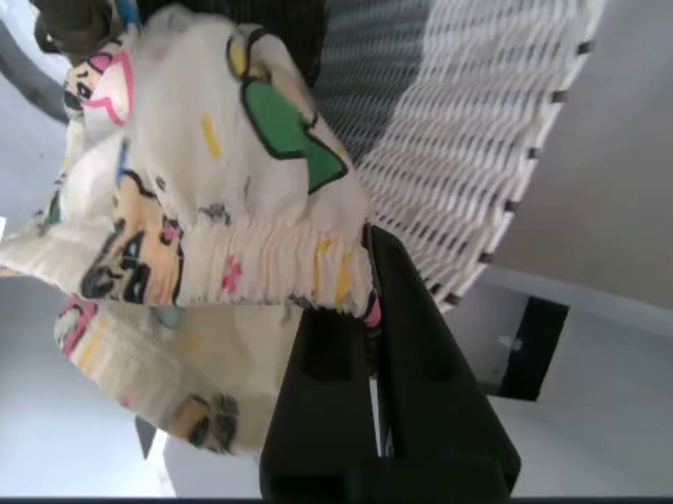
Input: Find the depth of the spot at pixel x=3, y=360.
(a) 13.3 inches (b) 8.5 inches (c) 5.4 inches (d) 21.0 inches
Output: (d)
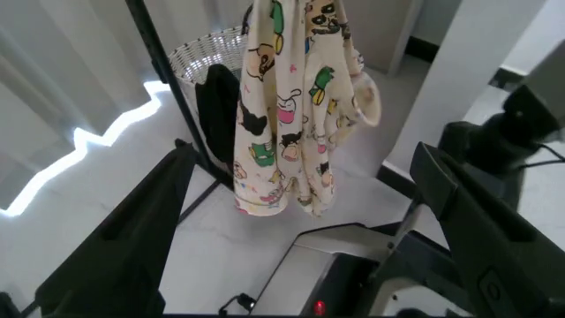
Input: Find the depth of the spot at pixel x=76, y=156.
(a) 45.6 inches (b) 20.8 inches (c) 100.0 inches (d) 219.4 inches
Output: (a)
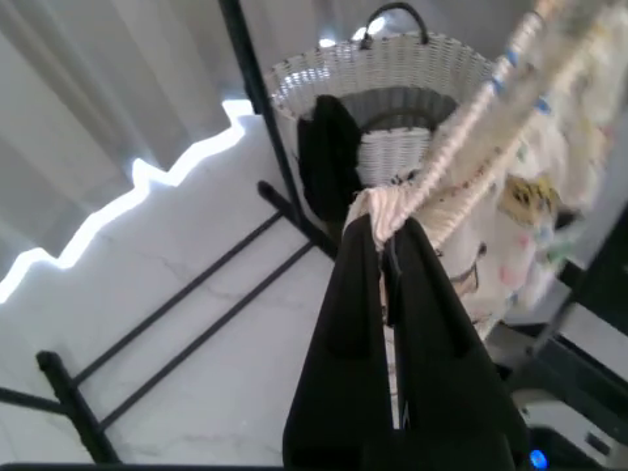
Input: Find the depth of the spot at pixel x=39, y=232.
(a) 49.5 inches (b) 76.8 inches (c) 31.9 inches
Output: (a)
